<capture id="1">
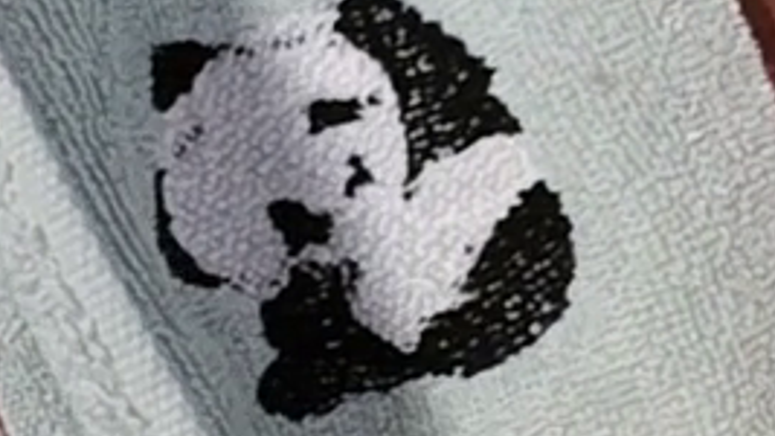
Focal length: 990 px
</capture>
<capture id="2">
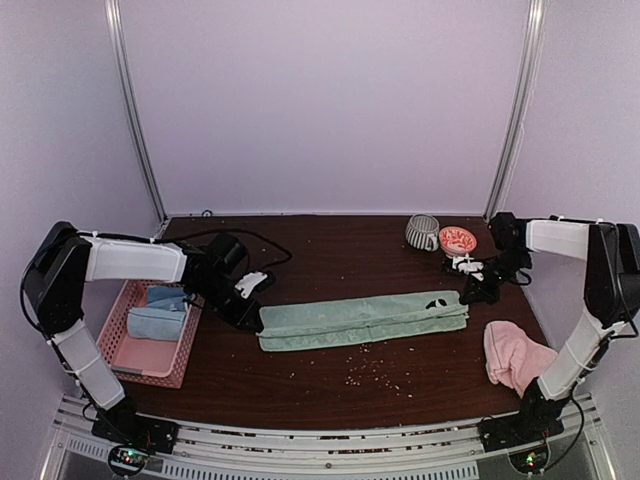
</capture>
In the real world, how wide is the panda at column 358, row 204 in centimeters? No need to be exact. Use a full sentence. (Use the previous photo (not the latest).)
The physical width of the panda at column 358, row 204 comes out to 5 cm.
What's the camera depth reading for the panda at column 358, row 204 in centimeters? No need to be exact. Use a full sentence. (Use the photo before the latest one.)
The z-distance from the camera to the panda at column 358, row 204 is 14 cm.
